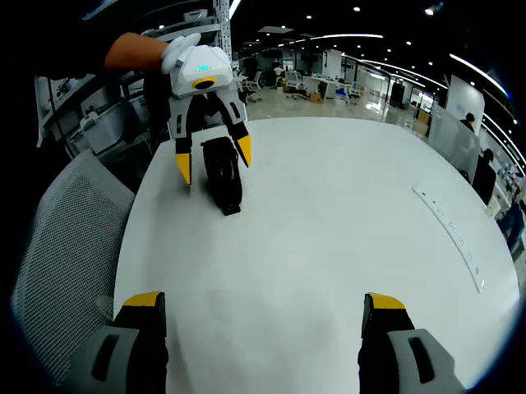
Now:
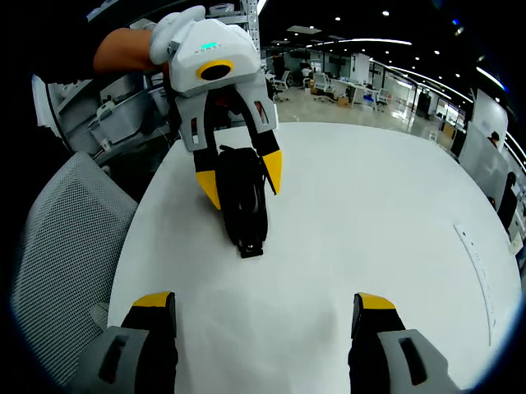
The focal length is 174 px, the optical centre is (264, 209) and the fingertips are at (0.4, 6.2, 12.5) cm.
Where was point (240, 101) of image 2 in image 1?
[219, 102]
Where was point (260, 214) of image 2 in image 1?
[235, 181]
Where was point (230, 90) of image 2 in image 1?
[211, 95]
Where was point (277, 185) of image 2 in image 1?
[250, 159]
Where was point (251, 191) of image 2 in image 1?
[230, 162]
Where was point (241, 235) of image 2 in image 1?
[223, 199]
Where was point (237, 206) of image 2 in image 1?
[219, 172]
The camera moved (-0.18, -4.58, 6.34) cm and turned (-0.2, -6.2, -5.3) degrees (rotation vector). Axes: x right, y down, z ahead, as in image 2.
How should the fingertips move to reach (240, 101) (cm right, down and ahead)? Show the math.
Match in image 1: (219, 102)
Lens distortion: too large to triangulate
Estimated depth: about 14.5 cm
Right of the camera: about -2.4 cm
Down from the camera: about -10.6 cm
From the fingertips = (right, down, depth) - fingertips = (-2.4, -10.6, 14.5) - (0.4, 6.2, 12.5) = (-2.8, -16.8, 2.0) cm
Would closing now pinch that exact spot? no
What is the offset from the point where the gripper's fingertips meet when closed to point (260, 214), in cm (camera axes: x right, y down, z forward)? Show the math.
Match in image 1: (235, 181)
Lens distortion: small
With the camera's turn undone = (235, 181) rotated by (0.2, 6.2, 5.3) degrees = (257, 179)
Parallax in y = 179 - 214 = -35 px
Pixels from centre = 179 - 209 = -30 px
Depth = (focal length * move down - pixels from centre * move ahead) / parallax = (174 * (-4.58) - (-30) * 6.34) / (-35) = (-796.92 - (-190.2)) / (-35) = -606.72 / (-35) = 17.3 cm
Right of the camera = (x - centre x) * depth / focal length = (260 - 264) * 17.3 / 174 = -0.4 cm
Down from the camera = (y - centre y) * depth / focal length = (214 - 209) * 17.3 / 174 = 0.5 cm
From the fingertips = (right, down, depth) - fingertips = (-0.4, 0.5, 17.3) - (0.4, 6.2, 12.5) = (-0.8, -5.7, 4.8) cm
Would closing now pinch that exact spot? no
